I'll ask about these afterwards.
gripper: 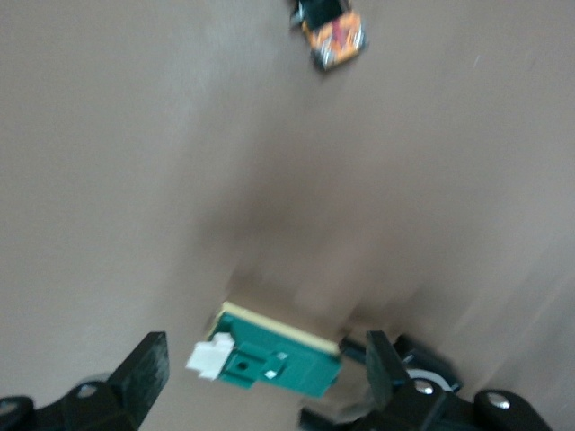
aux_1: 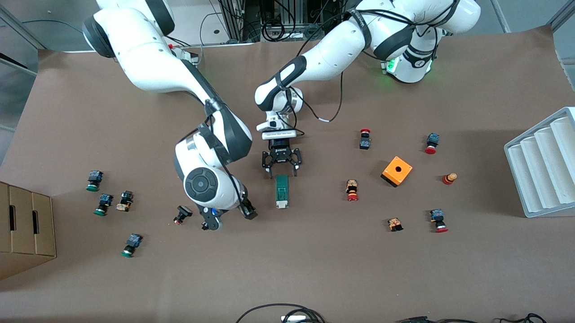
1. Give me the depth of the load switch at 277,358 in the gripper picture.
29.3 centimeters
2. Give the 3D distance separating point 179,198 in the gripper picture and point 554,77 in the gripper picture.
31.2 centimeters
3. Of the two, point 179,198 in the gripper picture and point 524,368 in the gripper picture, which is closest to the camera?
point 179,198 in the gripper picture
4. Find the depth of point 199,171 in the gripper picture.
26.9 centimeters
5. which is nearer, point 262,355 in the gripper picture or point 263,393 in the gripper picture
point 262,355 in the gripper picture
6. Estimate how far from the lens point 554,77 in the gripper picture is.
27.3 centimeters
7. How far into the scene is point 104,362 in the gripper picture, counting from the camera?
31.2 centimeters
